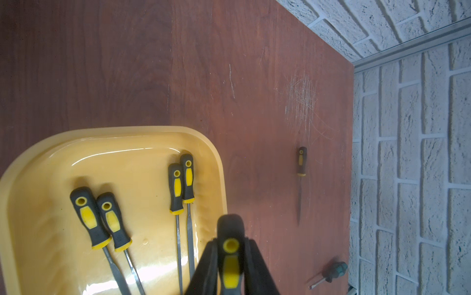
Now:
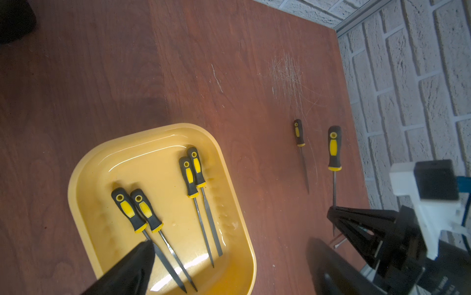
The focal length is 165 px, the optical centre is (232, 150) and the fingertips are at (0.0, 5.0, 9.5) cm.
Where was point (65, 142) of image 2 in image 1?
[20, 112]
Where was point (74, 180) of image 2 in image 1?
[13, 177]
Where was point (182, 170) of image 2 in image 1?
[170, 179]
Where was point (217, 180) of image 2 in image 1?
[208, 199]
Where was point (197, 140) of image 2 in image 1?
[195, 148]
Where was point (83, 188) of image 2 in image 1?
[28, 186]
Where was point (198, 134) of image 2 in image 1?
[198, 142]
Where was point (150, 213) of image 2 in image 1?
[117, 226]
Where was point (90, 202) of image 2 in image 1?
[37, 200]
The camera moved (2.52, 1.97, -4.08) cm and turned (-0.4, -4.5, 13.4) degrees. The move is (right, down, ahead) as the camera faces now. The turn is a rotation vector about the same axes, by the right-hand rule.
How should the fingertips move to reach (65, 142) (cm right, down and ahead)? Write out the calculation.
In image 1: (20, 112)
Lens distortion: small
With the camera's turn undone = (20, 112) rotated by (0.4, 4.5, -13.4) degrees = (48, 159)
Shift in x = 48 - 65 = -17 px
Pixels from centre = 48 - 232 = -184 px
Depth = (focal length × move right - pixels from centre × move ahead) / shift = (165 × 2.52 - (-184) × (-4.08)) / (-17) = (415.8 - 750.72) / (-17) = -334.92 / (-17) = 19.7 cm
Right of the camera = (x - centre x) × depth / focal length = (65 - 232) × 19.7 / 165 = -19.9 cm
Down from the camera = (y - centre y) × depth / focal length = (142 - 150) × 19.7 / 165 = -1.0 cm
From the fingertips = (right, down, depth) - fingertips = (-19.9, -1.0, 19.7) - (0.0, 5.0, 9.5) = (-19.9, -6.0, 10.2) cm
Between the fingers? no
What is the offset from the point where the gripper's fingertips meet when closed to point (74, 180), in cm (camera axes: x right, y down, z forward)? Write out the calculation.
In image 1: (13, 177)
Lens distortion: small
With the camera's turn undone = (13, 177) rotated by (0.4, 4.5, -13.4) degrees = (56, 217)
Shift in y = 217 - 180 = 37 px
Pixels from centre = 217 - 150 = 67 px
Depth = (focal length × move down - pixels from centre × move ahead) / shift = (165 × 1.97 - 67 × (-4.08)) / 37 = (325.05 - (-273.36)) / 37 = 598.41 / 37 = 16.2 cm
Right of the camera ≈ -15.5 cm
Down from the camera ≈ 2.7 cm
From the fingertips = (right, down, depth) - fingertips = (-15.5, 2.7, 16.2) - (0.0, 5.0, 9.5) = (-15.5, -2.3, 6.7) cm
Between the fingers? no
